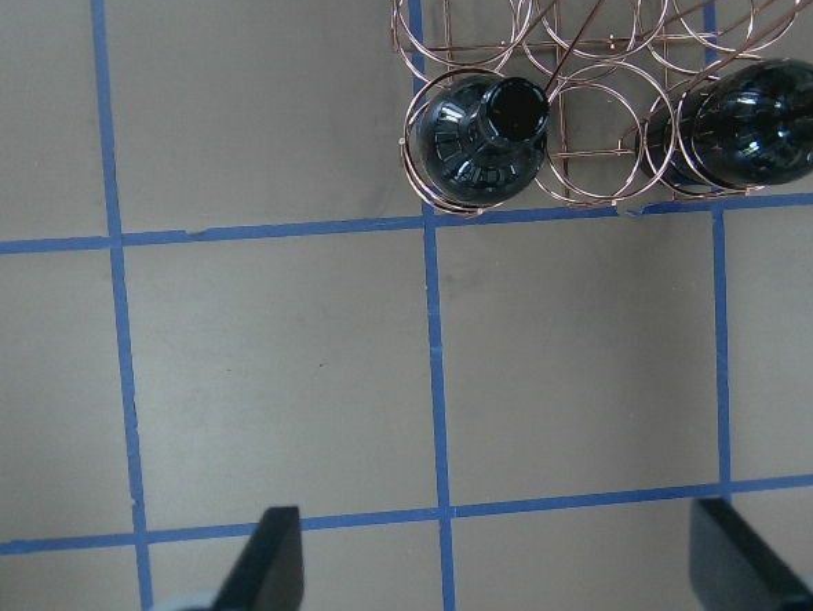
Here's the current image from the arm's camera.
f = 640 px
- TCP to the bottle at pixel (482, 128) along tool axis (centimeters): 11
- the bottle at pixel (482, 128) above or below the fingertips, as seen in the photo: above
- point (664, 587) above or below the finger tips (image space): below
